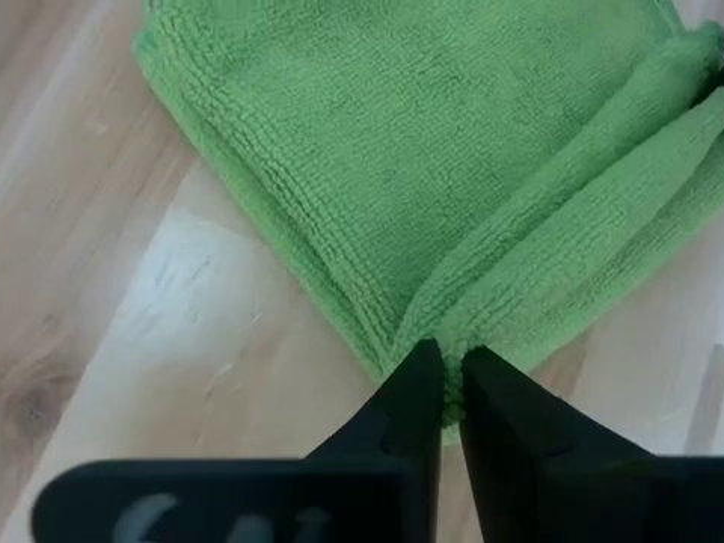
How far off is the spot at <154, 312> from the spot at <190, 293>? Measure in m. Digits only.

0.011

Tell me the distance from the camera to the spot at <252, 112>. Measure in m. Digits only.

0.147

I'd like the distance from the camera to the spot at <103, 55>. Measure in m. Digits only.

0.150

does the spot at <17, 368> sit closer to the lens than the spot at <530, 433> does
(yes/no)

No

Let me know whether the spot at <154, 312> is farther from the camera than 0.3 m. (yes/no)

No

